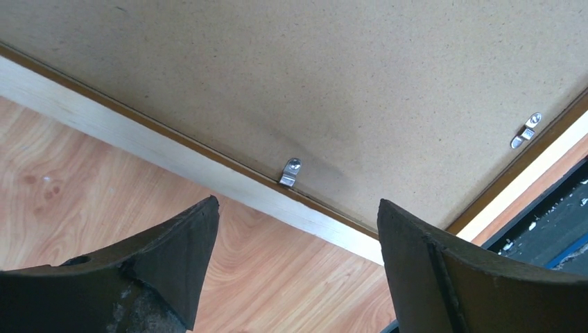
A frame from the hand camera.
> how far away is the point at (x=488, y=38) from the camera in this shot
A) 241 millimetres B) 374 millimetres C) 155 millimetres D) 580 millimetres
C
> How far is it from the point at (x=488, y=38) over to the point at (x=566, y=98)?
A) 36 millimetres B) 158 millimetres C) 75 millimetres
C
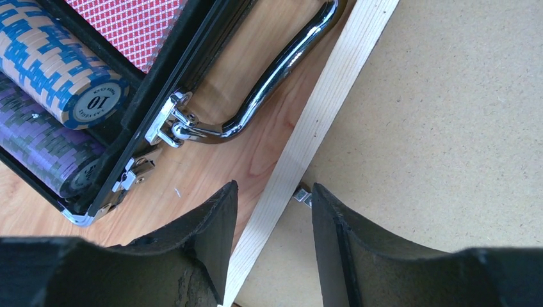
> how far away is the point at (x=129, y=136) from the camera in this shot
A) 141 millimetres B) 71 millimetres C) 100 millimetres
A
> How far is it from the point at (x=129, y=136) over to the point at (x=371, y=25)?
A) 265 millimetres B) 549 millimetres C) 127 millimetres
C
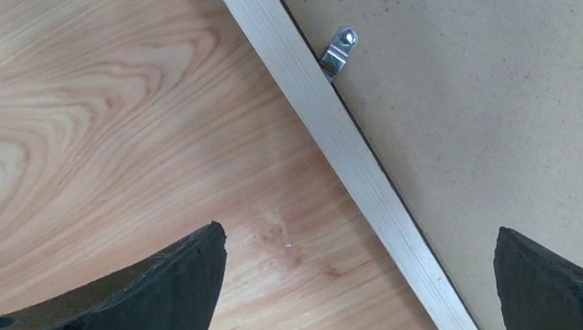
> how far away is the point at (x=232, y=149) from the camera in this shot
A) 384 millimetres B) 132 millimetres C) 225 millimetres
C
> How far is it from the point at (x=133, y=226) over to the point at (x=147, y=126)?
A) 50 millimetres B) 10 millimetres C) 23 millimetres D) 5 millimetres
A
